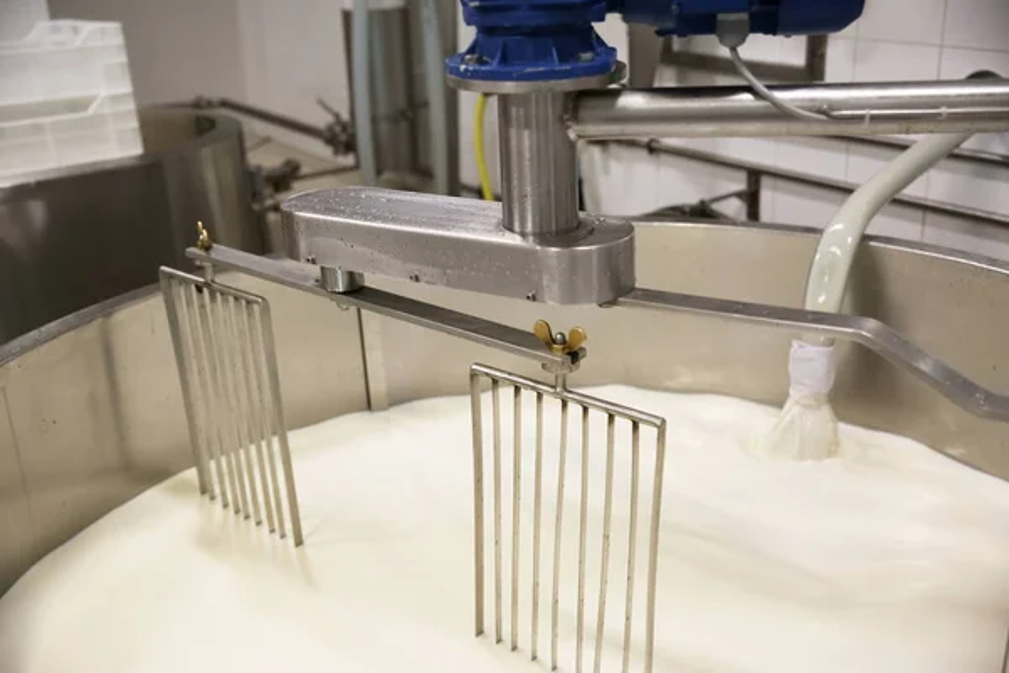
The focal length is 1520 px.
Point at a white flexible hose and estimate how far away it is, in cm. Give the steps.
Position in the image: (826, 295)
Edge pixels: (782, 456), (924, 140)
Size in the image = √((924 − 782)² + (456 − 140)²) = 346 px
Real size ≈ 60.7 cm
Distance = focal length × real size ÷ size in the image = 1520 × 60.7 ÷ 346 = 266.7 cm
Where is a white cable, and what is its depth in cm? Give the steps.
Position in the image: (771, 93)
Edge pixels: (729, 52), (836, 121)
Size in the image = √((836 − 729)² + (121 − 52)²) = 127 px
Real size ≈ 15.6 cm
Distance = focal length × real size ÷ size in the image = 1520 × 15.6 ÷ 127 = 186.7 cm
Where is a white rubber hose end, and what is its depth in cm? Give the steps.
Position in the image: (806, 409)
Edge pixels: (796, 460), (818, 347)
Size in the image = √((818 − 796)² + (460 − 347)²) = 115 px
Real size ≈ 20.4 cm
Distance = focal length × real size ÷ size in the image = 1520 × 20.4 ÷ 115 = 269.6 cm
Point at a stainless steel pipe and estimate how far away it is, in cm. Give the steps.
Position in the image: (537, 165)
Edge pixels: (528, 95), (545, 234)
Size in the image = √((545 − 528)² + (234 − 95)²) = 140 px
Real size ≈ 18.4 cm
Distance = focal length × real size ÷ size in the image = 1520 × 18.4 ÷ 140 = 199.8 cm
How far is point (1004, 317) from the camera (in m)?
2.58
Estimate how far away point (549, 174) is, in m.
2.00
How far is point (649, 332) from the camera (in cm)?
299.1
